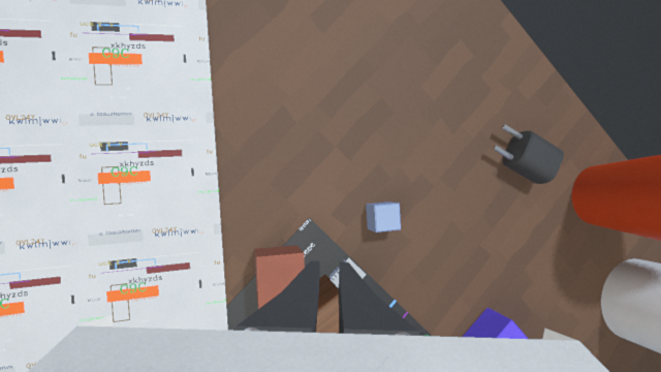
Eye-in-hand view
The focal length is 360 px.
Taking depth into account, what's the distance between the point at (83, 202) and the block at pixel (276, 270)? Use a full sentence. The actual distance between the point at (83, 202) and the block at pixel (276, 270) is close to 131 mm.
If I'm looking through this camera, how far away is the point at (88, 20)? Use a full sentence. The scene depth at the point at (88, 20) is 229 mm.
How much distance lies between the point at (359, 159) and the cup at pixel (622, 196), point to point? Use a full sentence. The actual distance between the point at (359, 159) and the cup at pixel (622, 196) is close to 203 mm.
What's the distance to the block at pixel (276, 270) from the camera position? Use a full sentence. The distance between the lens and the block at pixel (276, 270) is 230 mm.
i need the depth for the cup at pixel (622, 196)
Use a full sentence. The distance between the camera and the cup at pixel (622, 196) comes out to 276 mm.
The plug at pixel (531, 156) is how far from the camera? Use a full sentence. The plug at pixel (531, 156) lies at roughly 283 mm from the camera.
Please tell me the depth of the point at (586, 33) as seen from the camera. Use a full sentence. The point at (586, 33) appears at a camera distance of 1125 mm.
